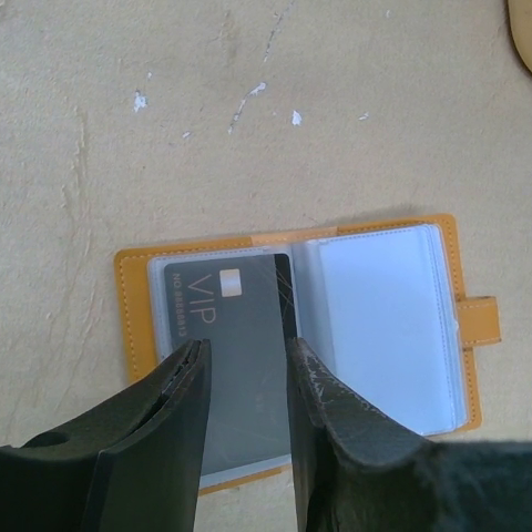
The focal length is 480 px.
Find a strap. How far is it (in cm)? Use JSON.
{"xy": [478, 316], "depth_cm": 22.0}
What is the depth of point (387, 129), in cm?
23.9
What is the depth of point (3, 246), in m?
0.176
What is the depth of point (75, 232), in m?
0.185
